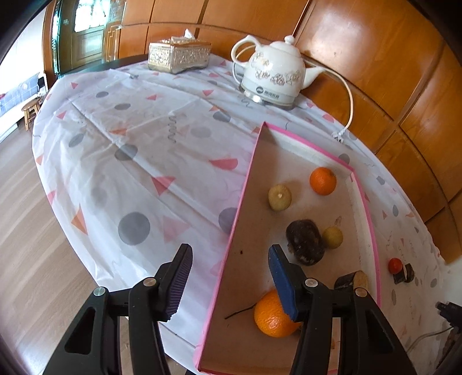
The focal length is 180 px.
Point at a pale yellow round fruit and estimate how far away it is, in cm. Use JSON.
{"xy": [279, 197], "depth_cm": 17.8}
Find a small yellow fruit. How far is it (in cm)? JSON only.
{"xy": [333, 237], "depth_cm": 16.8}
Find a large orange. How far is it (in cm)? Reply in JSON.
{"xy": [270, 317], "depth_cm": 9.7}
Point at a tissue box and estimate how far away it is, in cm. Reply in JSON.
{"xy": [179, 56], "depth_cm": 35.4}
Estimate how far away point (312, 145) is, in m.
0.261
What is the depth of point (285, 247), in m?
0.169
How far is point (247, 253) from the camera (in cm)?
15.5
